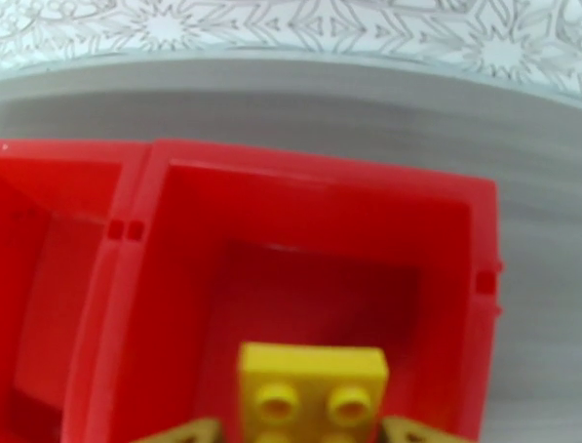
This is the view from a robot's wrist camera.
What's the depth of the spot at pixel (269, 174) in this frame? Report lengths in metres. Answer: The camera is 0.130 metres from the spot at pixel (269, 174).
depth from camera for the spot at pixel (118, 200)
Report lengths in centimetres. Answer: Around 13.2 centimetres.
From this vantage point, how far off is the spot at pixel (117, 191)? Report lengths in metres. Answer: 0.134 metres from the camera.
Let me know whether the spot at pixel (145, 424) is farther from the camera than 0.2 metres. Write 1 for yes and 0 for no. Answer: 0
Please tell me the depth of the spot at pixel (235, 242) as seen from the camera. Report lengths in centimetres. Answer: About 19.9 centimetres from the camera.
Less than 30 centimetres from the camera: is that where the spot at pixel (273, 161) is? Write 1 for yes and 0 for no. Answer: 1
